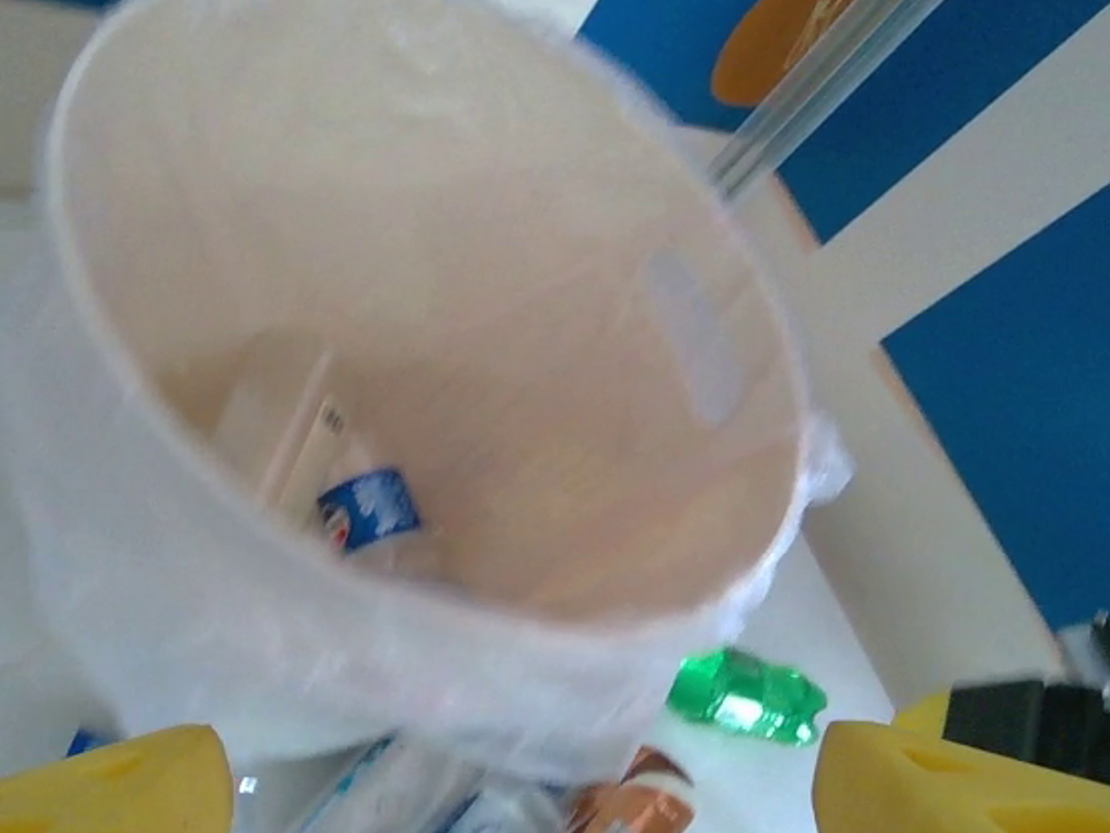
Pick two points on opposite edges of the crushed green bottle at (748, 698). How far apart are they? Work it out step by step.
Actual size ≈ 5.3 cm
Opposite edges: (738, 733), (760, 660)
Apparent size = √((760 - 738)² + (733 - 660)²) = 76 px
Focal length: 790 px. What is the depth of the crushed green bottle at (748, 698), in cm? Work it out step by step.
Depth = focal length × actual size / apparent size = 790 × 5.3 / 76 = 55.1 cm
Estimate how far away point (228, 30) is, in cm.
26.1
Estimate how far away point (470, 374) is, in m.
0.447
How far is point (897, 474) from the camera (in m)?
0.731
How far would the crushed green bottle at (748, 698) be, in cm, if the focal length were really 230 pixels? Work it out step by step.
Depth = focal length × actual size / apparent size = 230 × 5.3 / 76 = 16.0 cm
